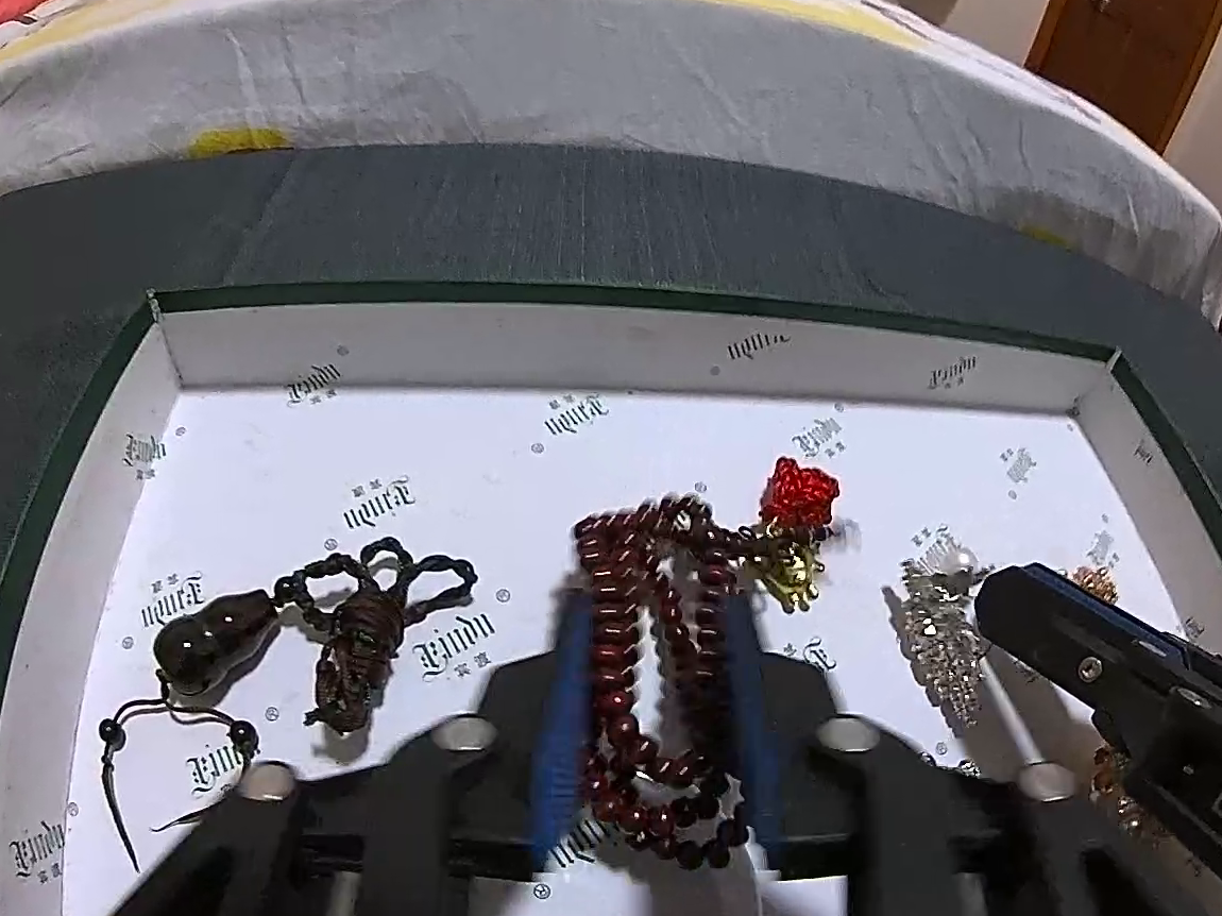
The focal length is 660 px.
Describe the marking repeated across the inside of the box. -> Dark Gothic-style lettering
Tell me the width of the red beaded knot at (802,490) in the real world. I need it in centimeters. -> 1.8 cm
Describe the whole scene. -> A shallow white box with a dark green rim holds several pieces of jewelry, including a string of dark red beads, a dark gourd-shaped pendant on a cord and a sparkly silver piece. A black gripper with blue-lined jaws is positioned around the red beads, and another black gripper or tool is visible at the right. Behind the box is a pale fabric cover with yellow patches.
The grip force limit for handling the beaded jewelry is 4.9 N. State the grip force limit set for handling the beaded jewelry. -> The grip force limit is 4.9 N.
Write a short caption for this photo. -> A gripper reaches for a string of dark red beads among jewelry in a shallow white box.
